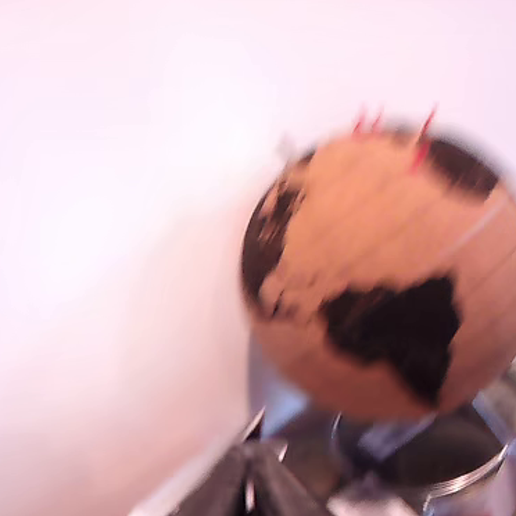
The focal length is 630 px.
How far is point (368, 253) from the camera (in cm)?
42.9
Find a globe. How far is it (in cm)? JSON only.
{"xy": [391, 273], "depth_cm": 42.6}
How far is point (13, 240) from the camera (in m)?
0.53
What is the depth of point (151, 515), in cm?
54.3
